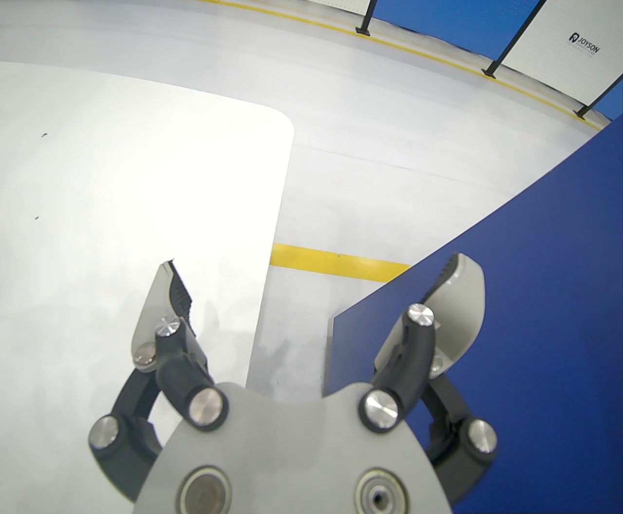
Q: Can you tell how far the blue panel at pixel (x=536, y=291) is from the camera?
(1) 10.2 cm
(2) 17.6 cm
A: (2)
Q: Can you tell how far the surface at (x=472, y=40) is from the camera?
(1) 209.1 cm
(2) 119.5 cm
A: (1)
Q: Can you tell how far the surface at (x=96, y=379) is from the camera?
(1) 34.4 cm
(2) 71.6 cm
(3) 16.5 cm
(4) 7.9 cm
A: (3)
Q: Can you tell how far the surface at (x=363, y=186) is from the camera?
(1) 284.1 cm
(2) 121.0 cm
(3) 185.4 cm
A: (2)
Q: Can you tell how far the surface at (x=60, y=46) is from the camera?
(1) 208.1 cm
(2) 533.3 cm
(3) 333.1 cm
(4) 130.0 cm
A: (4)
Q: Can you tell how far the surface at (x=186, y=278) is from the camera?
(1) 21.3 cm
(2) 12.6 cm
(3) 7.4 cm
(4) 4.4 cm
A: (1)
